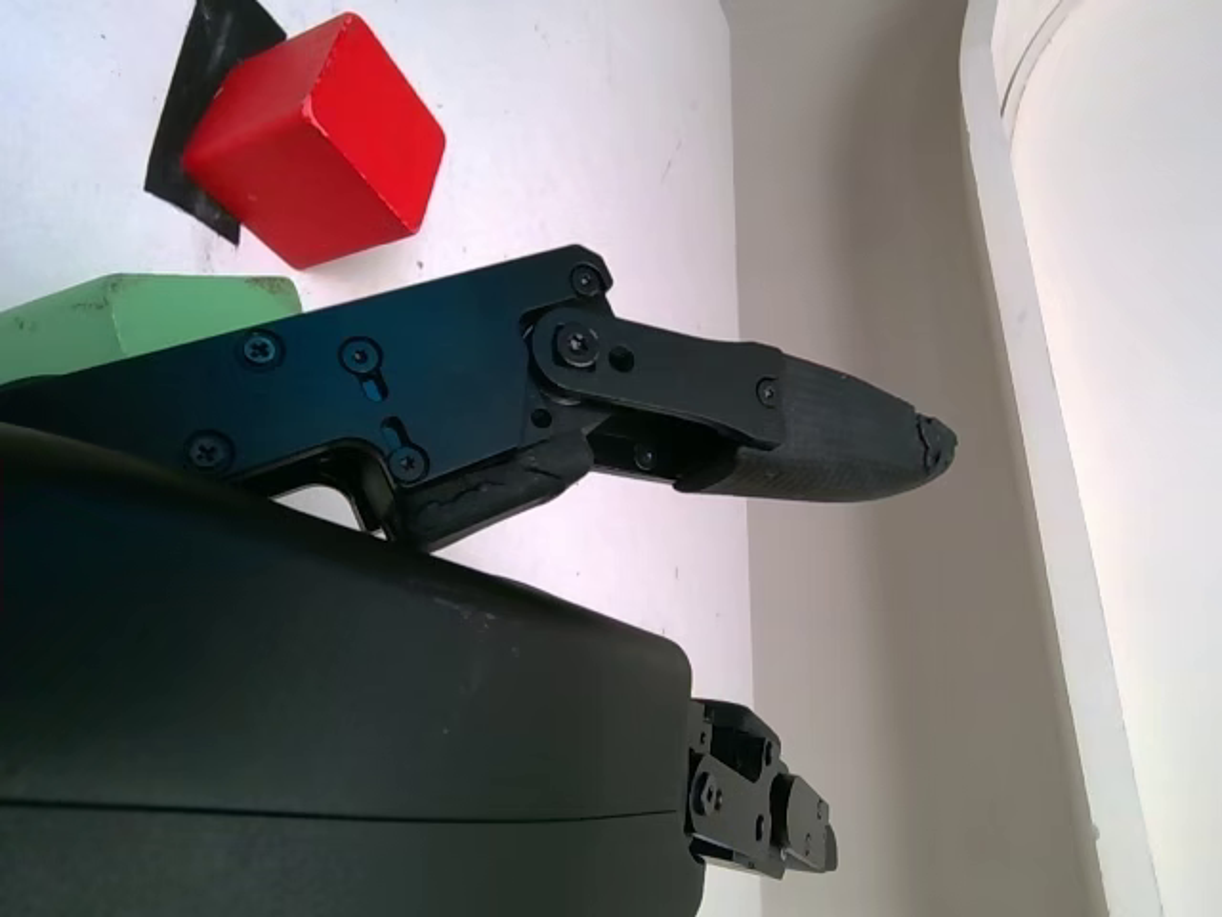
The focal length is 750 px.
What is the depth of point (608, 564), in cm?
42.7
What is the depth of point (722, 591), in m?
0.616
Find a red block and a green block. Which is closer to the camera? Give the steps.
Red block: at (316, 144), depth ≈ 19.8 cm
Green block: at (117, 316), depth ≈ 13.9 cm
Depths: 13.9 < 19.8
Answer: green block
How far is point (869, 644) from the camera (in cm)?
68.9
